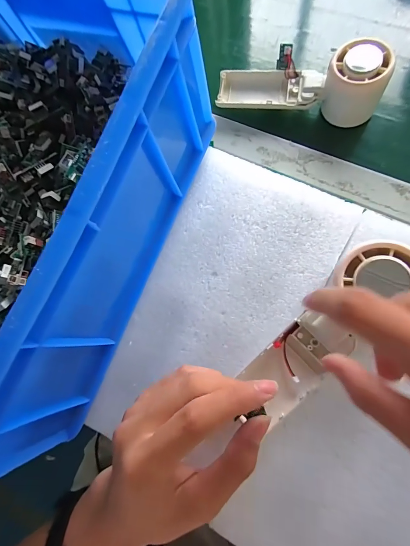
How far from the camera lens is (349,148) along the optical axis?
1.018 feet

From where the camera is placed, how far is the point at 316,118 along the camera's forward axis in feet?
1.073

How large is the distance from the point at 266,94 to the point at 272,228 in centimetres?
17.1

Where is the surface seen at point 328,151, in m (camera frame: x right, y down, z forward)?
(0.131, -0.129, 0.312)

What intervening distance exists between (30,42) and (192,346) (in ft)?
1.061

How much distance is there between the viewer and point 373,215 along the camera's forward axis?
0.247 meters

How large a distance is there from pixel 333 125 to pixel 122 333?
1.006 ft

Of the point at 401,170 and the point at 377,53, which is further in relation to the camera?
the point at 401,170

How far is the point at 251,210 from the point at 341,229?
0.254 feet

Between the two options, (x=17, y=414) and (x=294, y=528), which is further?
(x=294, y=528)

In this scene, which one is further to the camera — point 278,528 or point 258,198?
point 258,198

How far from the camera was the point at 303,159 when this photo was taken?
0.307 meters

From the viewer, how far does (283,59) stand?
313 mm

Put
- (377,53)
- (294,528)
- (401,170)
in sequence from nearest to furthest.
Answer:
(294,528) < (377,53) < (401,170)

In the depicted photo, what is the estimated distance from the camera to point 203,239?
27.0 centimetres

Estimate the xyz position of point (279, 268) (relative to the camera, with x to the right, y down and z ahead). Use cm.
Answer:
(6.4, -0.4, 25.1)

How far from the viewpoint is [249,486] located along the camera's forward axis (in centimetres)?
22.0

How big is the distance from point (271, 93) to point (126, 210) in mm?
220

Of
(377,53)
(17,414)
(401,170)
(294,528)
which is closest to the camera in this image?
(17,414)

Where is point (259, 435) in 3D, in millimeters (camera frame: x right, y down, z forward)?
(32, 96, 173)

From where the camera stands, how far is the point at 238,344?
0.792ft

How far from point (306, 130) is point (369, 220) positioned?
140 millimetres

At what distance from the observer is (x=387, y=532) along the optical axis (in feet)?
0.649
